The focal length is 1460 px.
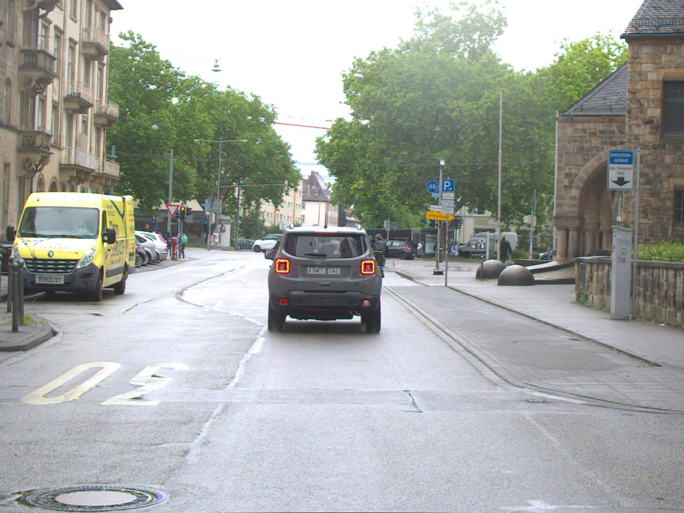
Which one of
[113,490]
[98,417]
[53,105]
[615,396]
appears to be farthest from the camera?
[53,105]

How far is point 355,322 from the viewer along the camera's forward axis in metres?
23.0

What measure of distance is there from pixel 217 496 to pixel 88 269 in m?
23.7

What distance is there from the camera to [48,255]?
31733 millimetres

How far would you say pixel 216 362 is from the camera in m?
17.6

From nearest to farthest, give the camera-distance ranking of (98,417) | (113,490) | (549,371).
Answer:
(113,490) → (98,417) → (549,371)

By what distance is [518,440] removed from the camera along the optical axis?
1095cm

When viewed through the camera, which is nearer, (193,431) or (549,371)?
(193,431)

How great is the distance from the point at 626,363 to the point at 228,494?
1072cm

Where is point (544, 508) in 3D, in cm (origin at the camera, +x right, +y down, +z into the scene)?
(113, 140, 820)

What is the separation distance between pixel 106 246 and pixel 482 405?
1974cm

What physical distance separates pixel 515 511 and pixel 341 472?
152 centimetres

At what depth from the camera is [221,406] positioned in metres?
13.2

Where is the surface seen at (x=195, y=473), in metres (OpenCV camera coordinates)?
(-0.94, 1.38, 9.38)

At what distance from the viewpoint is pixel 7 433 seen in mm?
11435

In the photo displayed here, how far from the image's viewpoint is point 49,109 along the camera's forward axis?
2769 inches

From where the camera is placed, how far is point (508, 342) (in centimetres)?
2175

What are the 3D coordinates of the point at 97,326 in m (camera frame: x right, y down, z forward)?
(-3.98, 1.13, 23.89)

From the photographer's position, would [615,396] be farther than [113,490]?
Yes

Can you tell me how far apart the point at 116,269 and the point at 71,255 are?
1453mm

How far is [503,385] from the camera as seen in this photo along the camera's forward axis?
609 inches

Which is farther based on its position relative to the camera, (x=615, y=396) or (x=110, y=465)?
(x=615, y=396)

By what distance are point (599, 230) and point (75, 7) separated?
98.9 ft
